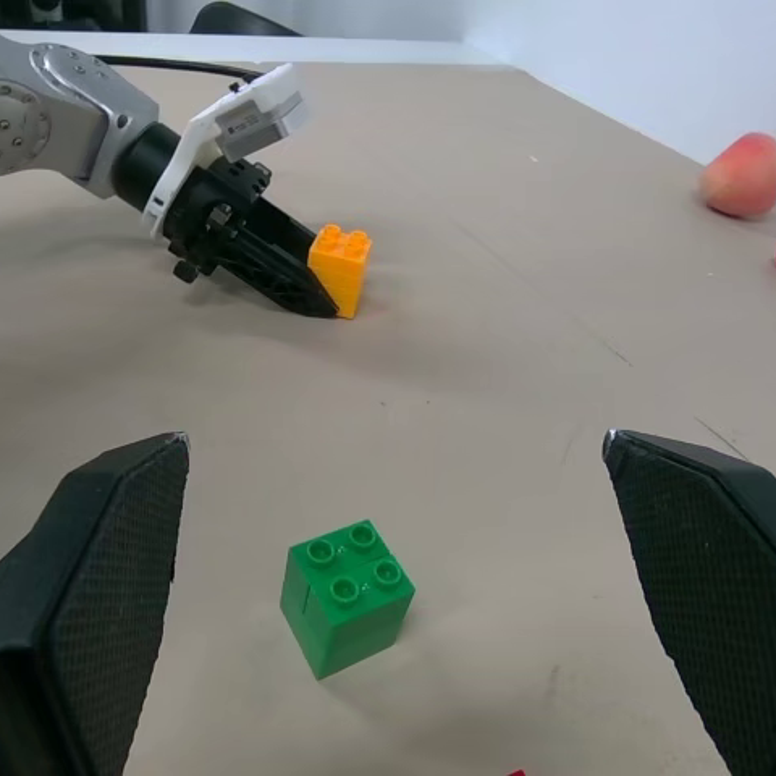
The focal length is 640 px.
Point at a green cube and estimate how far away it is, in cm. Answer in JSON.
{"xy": [346, 597], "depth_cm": 19.6}
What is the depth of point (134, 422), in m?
0.28
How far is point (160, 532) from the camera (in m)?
0.09
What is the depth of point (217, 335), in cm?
33.6
